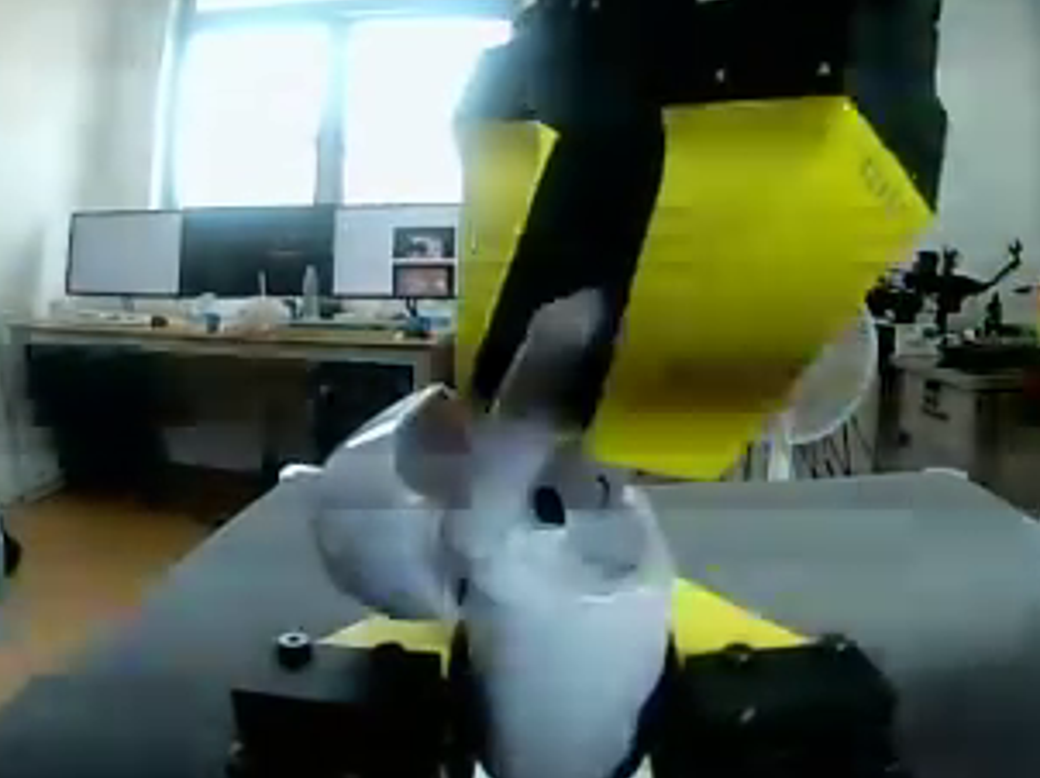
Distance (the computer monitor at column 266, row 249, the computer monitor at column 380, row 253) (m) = 0.43
